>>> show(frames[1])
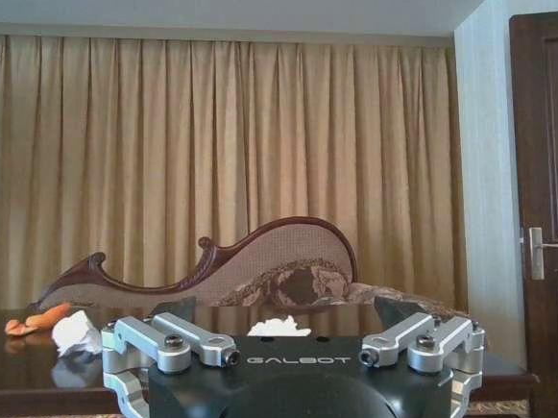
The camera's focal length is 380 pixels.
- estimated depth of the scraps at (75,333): 0.47 m.
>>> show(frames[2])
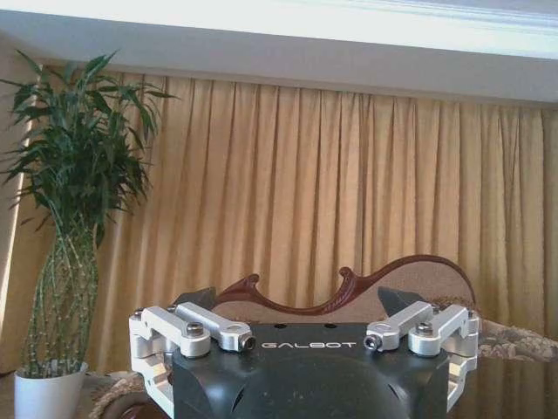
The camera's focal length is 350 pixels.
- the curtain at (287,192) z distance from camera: 2.65 m.
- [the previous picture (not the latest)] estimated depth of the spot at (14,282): 2.36 m.
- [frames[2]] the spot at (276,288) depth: 2.56 m.
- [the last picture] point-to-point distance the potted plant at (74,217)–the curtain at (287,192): 1.42 m.
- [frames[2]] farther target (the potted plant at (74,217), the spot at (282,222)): The spot at (282,222).
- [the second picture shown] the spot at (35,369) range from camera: 1.77 m.
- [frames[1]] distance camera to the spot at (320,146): 2.66 m.
